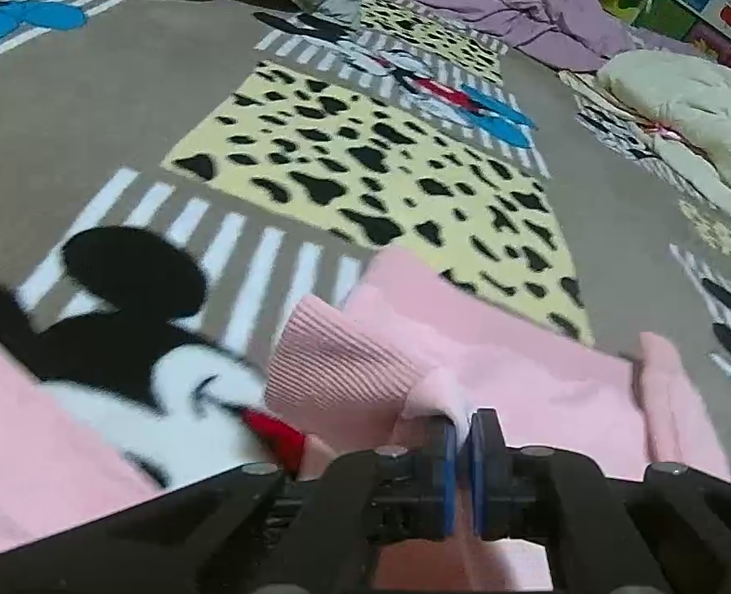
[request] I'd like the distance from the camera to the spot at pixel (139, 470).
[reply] 207 millimeters
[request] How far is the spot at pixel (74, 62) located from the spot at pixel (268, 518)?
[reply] 461 millimeters
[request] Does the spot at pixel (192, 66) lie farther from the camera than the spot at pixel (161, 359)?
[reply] Yep
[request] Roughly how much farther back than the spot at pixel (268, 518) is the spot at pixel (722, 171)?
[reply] 865 millimeters
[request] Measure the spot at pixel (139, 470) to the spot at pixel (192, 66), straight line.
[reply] 402 millimeters
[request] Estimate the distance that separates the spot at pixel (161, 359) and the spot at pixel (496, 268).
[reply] 257 millimeters
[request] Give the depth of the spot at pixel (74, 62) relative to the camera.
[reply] 423 millimeters
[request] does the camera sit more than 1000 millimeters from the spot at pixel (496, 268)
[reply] Nope
